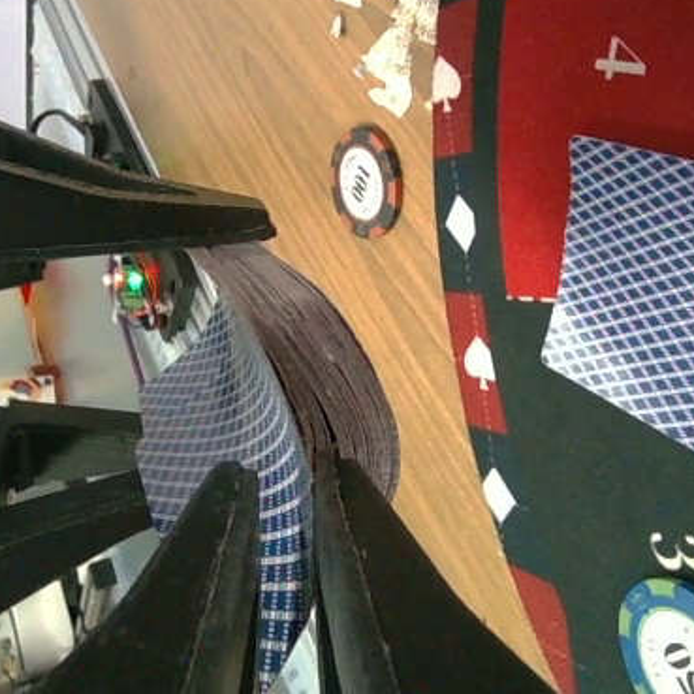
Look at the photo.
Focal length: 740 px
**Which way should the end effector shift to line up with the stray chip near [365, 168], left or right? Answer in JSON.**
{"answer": "right"}

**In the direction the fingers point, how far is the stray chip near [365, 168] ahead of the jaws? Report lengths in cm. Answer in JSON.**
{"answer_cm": 17.2}

